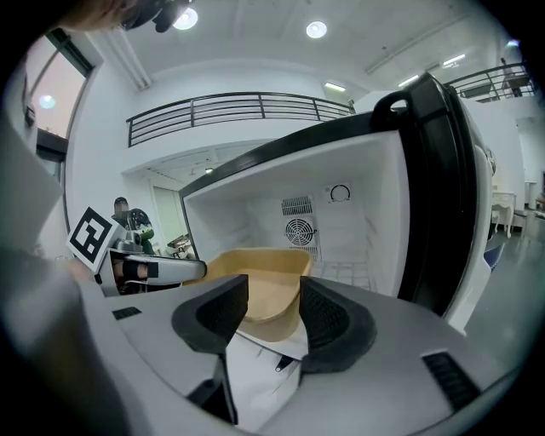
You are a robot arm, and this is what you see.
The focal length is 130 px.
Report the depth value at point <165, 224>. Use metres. Approximately 3.37 metres.
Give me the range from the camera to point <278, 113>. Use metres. Somewhere near 2.63 metres.
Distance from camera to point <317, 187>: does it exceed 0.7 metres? nope
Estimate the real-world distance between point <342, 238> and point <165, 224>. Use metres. It comes to 4.75 metres.
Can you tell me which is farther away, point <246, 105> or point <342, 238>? Point <246, 105> lies farther out.
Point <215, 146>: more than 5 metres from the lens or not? nope
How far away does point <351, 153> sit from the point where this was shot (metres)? Roughly 0.11 metres from the viewpoint.
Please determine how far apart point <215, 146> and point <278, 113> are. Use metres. Roughly 1.69 metres in a straight line.
